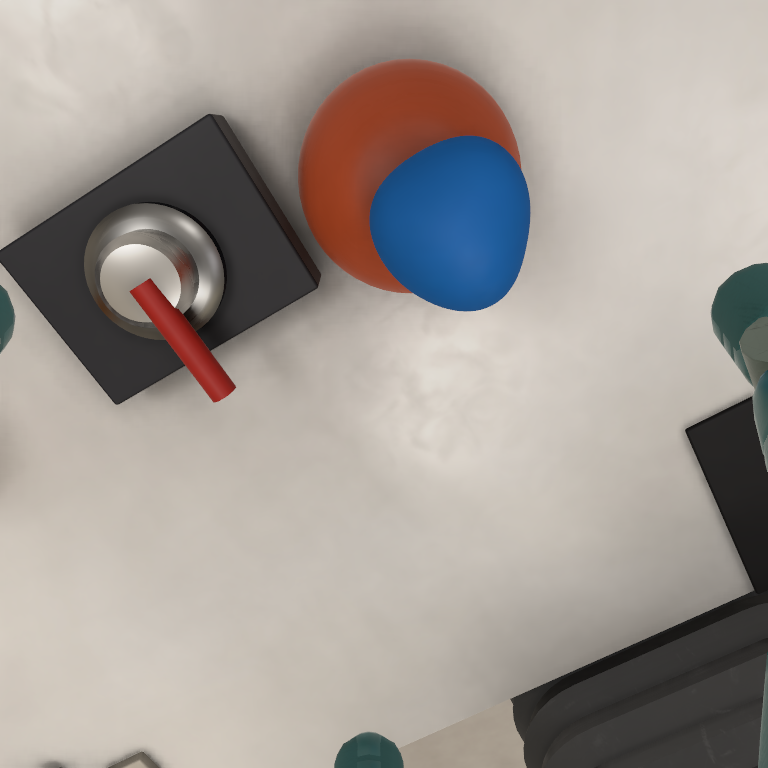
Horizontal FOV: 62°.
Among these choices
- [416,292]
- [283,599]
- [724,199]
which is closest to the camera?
[416,292]

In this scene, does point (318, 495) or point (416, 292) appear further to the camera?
point (318, 495)

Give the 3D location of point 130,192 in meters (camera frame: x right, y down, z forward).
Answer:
(-0.140, -0.106, 0.352)

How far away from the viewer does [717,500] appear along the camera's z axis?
47.6 cm

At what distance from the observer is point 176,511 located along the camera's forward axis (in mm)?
468

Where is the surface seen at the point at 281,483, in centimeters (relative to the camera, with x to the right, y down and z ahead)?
(-7.5, 7.2, 46.2)

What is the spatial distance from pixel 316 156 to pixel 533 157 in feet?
0.47

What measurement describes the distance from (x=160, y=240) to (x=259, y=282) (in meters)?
0.06

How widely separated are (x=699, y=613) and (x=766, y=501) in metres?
0.11

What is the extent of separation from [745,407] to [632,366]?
8.8cm

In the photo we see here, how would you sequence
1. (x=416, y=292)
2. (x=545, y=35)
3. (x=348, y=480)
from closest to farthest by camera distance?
(x=416, y=292) → (x=545, y=35) → (x=348, y=480)

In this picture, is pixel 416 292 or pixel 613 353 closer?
pixel 416 292

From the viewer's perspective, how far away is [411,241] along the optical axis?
0.26m

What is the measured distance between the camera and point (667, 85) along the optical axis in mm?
374

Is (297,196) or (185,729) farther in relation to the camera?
(185,729)

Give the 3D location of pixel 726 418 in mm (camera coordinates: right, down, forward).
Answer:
(243, 24, 451)

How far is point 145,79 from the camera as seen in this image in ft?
1.19

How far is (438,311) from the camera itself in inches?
16.51

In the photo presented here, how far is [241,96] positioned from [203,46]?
0.03m

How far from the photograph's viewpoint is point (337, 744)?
56.1 centimetres

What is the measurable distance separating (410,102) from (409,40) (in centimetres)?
8.6

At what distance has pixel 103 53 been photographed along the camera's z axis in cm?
35.7

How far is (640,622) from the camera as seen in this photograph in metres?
0.52
